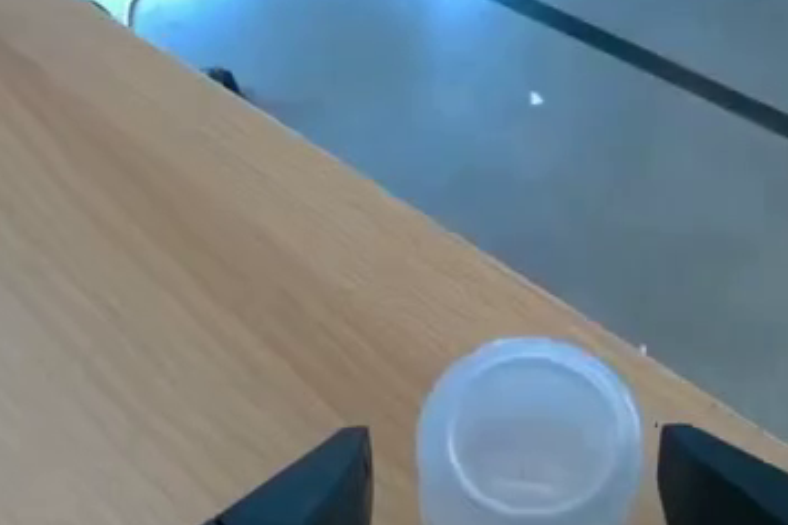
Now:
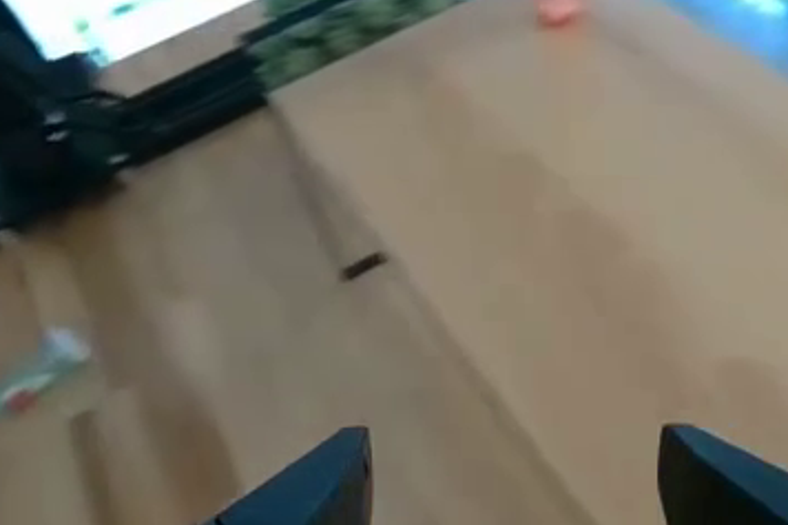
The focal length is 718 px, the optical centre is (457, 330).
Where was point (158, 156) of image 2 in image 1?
out of view
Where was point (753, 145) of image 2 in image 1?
[124, 178]
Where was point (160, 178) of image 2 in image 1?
out of view
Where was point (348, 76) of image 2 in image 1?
out of view
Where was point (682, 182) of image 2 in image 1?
[16, 251]
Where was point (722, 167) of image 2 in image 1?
[75, 218]
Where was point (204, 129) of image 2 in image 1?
out of view
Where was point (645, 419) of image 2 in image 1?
out of view
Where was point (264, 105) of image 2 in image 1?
out of view
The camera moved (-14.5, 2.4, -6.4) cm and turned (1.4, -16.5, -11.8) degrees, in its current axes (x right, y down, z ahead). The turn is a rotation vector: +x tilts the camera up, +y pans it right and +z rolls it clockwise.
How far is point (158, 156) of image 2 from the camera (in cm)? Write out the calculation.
Match in image 1: out of view, so can't triangulate
Depth by eye ≈ 60.1 cm
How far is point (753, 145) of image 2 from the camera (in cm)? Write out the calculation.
Match in image 1: (124, 178)
Lens distortion: small
Corrected for the turn = (124, 178) rotated by (-1.4, 16.5, 11.8) degrees = (383, 168)
Shift in x = 383 − 753 = -370 px
Pixels from centre = 383 − 457 = -74 px
Depth = (focal length × move right − pixels from centre × move ahead) / shift = (718 × (-14.5) − (-74) × (-6.4)) / (-370) = (-10411 − 473.6) / (-370) = -10884.6 / (-370) = 29.4 cm
